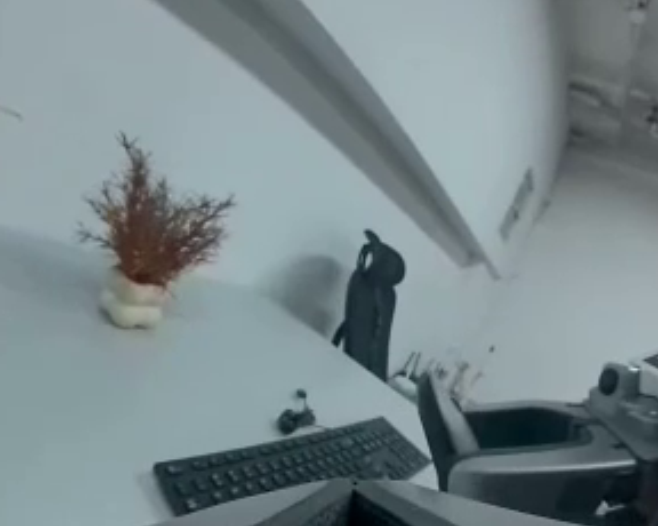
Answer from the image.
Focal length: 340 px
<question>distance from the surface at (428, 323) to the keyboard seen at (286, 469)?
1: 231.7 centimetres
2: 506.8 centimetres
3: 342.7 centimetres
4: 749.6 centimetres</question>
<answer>1</answer>
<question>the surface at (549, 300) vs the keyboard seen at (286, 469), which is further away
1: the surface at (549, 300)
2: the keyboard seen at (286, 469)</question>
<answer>1</answer>
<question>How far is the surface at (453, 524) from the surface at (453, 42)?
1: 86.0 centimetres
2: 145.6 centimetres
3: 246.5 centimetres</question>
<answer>2</answer>
